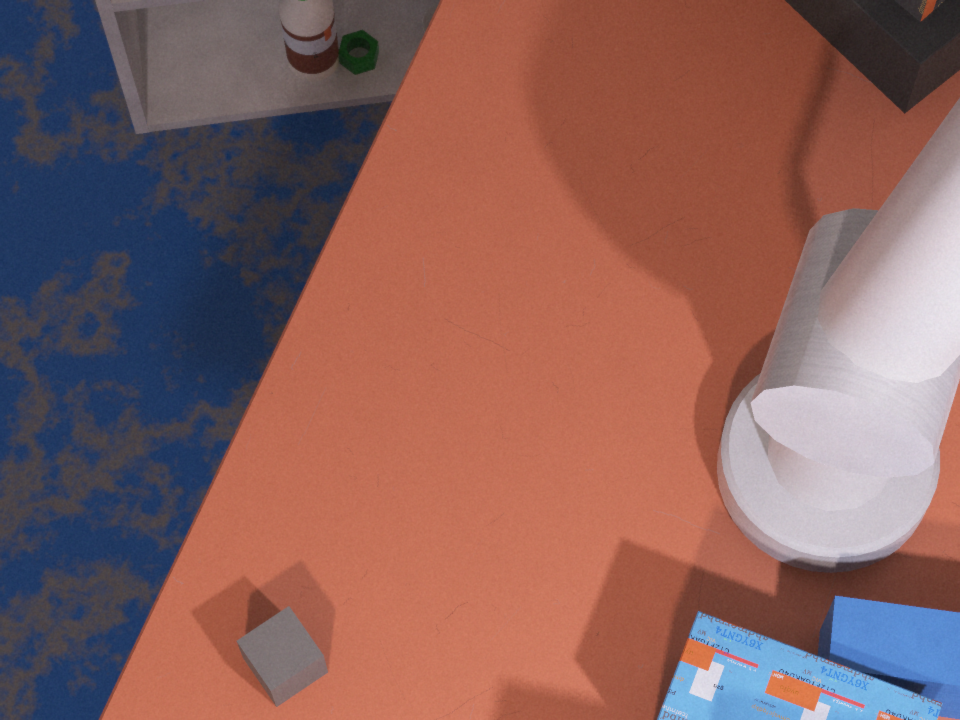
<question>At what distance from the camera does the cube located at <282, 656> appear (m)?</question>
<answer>1.22 m</answer>
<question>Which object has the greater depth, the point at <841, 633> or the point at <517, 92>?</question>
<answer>The point at <517, 92></answer>
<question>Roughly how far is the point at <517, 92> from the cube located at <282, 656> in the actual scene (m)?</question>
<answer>0.39 m</answer>
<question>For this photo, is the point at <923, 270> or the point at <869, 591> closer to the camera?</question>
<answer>The point at <923, 270></answer>
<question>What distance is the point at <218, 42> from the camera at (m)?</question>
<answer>2.42 m</answer>
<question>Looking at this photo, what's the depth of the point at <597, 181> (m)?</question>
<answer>1.37 m</answer>
